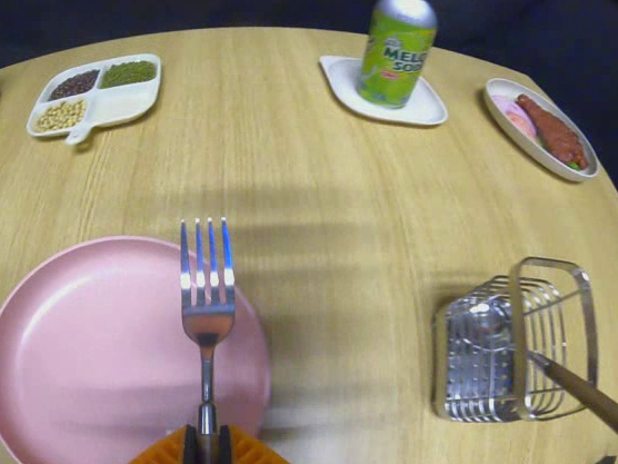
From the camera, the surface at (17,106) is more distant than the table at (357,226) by 0.065 metres.
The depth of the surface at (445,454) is 0.207 metres.
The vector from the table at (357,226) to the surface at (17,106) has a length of 0.488 metres.
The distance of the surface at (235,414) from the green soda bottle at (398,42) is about 0.388 metres.
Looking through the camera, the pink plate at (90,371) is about 0.202 metres away.
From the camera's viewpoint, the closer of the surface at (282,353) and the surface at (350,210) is the surface at (282,353).
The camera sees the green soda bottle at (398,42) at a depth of 0.307 metres.
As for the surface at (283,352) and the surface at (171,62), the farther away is the surface at (171,62).
